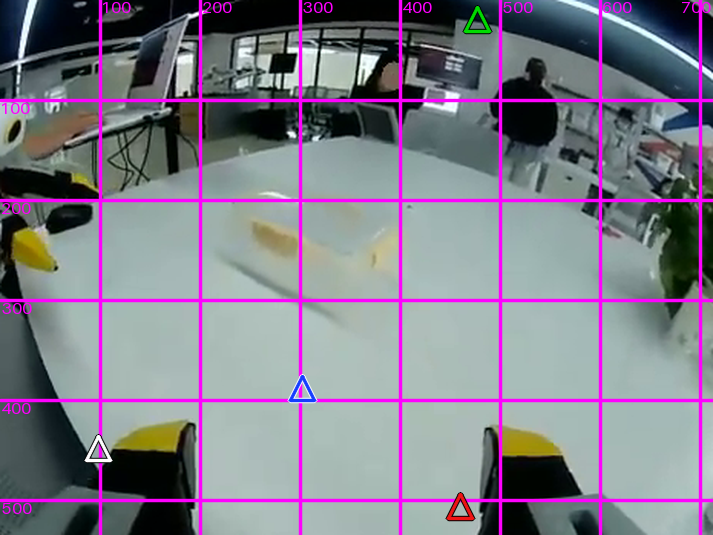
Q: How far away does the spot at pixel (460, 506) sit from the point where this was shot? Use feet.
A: About 0.5 ft.
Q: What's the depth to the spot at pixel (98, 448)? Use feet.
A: About 0.5 ft.
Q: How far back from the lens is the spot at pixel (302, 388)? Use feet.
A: About 0.8 ft.
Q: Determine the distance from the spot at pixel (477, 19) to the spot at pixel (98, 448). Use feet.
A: About 17.2 ft.
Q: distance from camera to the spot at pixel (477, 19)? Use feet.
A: About 11.0 ft.
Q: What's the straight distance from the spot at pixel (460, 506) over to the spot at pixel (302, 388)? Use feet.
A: About 0.5 ft.
